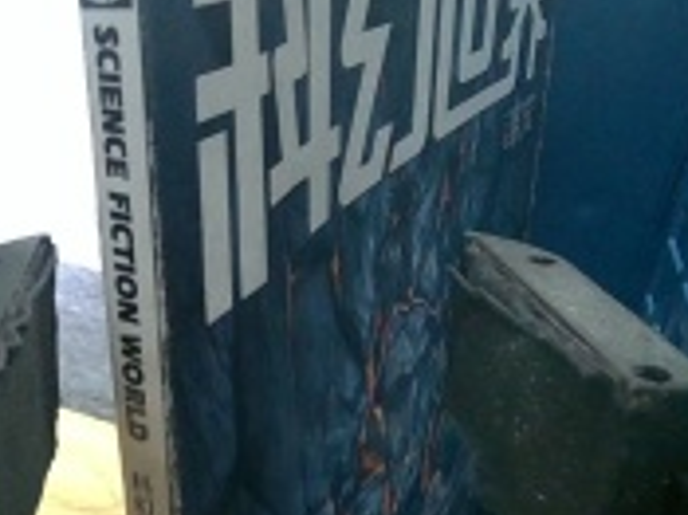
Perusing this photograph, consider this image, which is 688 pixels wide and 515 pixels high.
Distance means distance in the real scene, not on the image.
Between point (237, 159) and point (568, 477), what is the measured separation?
0.047 m

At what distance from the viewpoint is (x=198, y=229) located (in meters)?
0.083

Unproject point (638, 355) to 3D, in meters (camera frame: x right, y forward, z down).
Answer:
(0.025, 0.080, 0.008)

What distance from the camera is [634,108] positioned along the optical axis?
26.3cm

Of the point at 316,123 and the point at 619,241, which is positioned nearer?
the point at 316,123

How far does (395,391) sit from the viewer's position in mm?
174

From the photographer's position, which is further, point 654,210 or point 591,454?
point 654,210

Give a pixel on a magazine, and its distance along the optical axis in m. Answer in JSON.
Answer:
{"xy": [336, 269], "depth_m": 0.134}

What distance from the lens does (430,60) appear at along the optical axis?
15.8 cm

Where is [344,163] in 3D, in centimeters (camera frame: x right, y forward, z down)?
(-0.1, 12.9, -1.4)

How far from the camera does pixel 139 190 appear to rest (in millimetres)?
71

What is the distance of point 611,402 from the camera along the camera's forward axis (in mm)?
77

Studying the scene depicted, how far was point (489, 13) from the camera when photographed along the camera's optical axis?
18.7 cm

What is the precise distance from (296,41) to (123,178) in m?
0.041

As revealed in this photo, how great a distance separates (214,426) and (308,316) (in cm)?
4.3

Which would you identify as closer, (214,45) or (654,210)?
(214,45)

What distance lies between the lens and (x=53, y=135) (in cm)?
178.9

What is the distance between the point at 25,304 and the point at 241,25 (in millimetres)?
38
